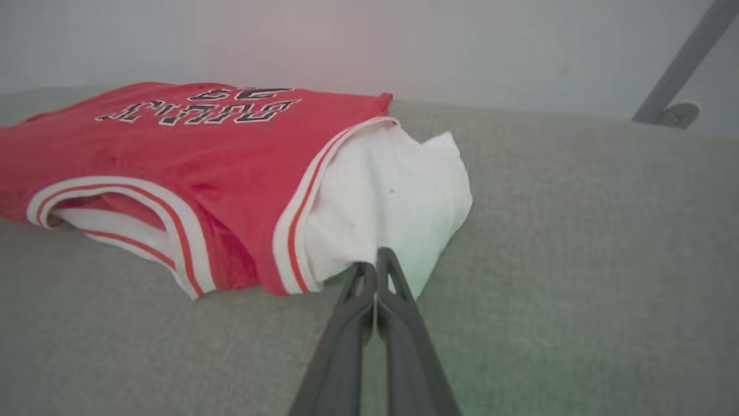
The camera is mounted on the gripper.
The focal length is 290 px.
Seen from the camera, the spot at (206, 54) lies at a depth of 0.416 meters.
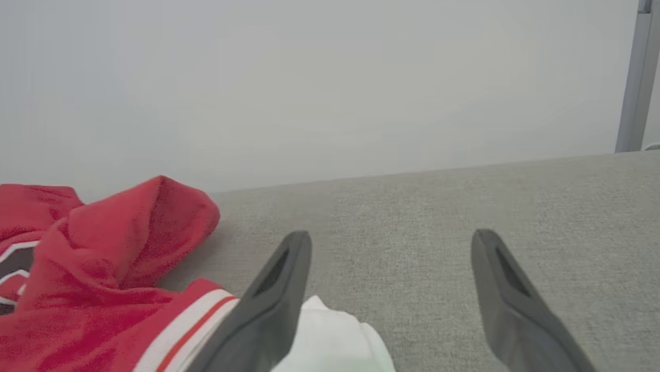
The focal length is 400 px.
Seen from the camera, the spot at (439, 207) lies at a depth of 0.307 meters.
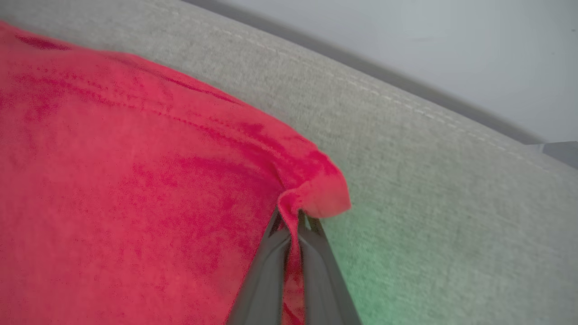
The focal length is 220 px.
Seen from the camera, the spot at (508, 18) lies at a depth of 0.135 meters.
